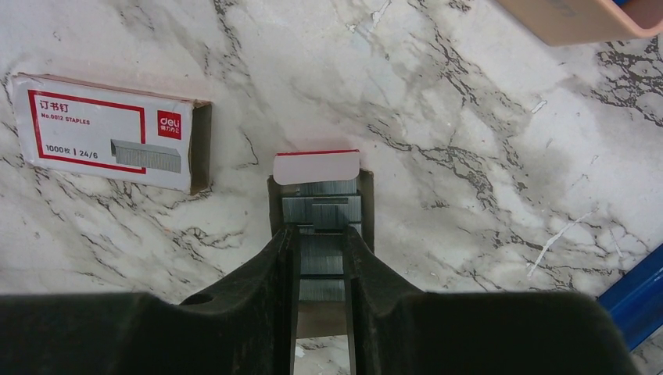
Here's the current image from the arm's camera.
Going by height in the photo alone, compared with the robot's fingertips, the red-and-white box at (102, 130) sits higher.
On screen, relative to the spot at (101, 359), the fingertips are higher.
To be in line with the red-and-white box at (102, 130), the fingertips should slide 8.5 centimeters left.
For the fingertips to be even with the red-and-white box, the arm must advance 2.0 centimeters.
